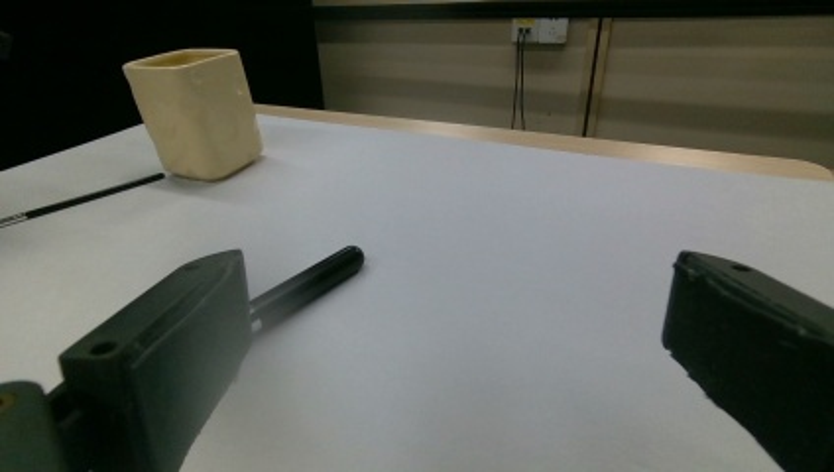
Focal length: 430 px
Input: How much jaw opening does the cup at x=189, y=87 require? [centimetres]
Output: 9.4 centimeters
